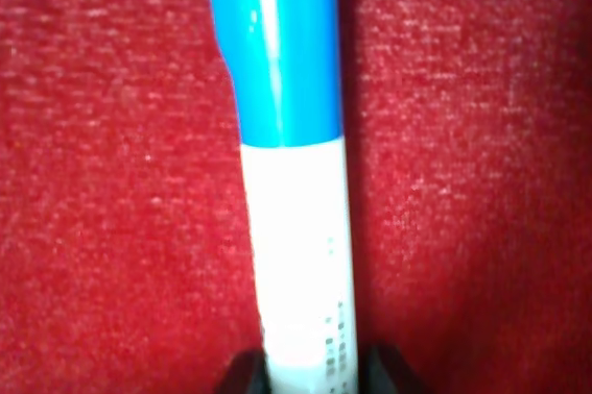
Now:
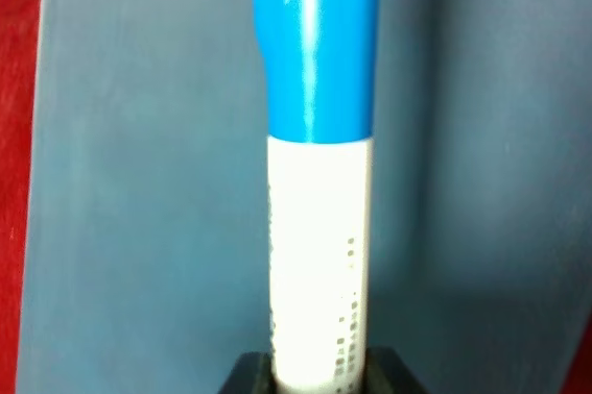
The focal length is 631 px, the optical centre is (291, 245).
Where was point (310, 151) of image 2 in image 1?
moved
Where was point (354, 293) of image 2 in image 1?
moved
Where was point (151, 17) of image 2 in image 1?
out of view
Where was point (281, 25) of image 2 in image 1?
moved
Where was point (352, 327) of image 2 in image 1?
moved
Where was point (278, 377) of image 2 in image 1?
moved
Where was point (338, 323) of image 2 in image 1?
moved
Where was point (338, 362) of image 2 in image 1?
moved
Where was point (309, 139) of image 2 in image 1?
moved
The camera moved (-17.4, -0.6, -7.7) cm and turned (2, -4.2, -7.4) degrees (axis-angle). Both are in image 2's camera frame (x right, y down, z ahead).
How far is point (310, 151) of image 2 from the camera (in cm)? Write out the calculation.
Match in image 1: it moved, so can't triangulate
Depth by eye: about 8.4 cm
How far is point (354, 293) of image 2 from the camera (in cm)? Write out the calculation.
Match in image 1: it moved, so can't triangulate
Depth by eye: about 9.3 cm
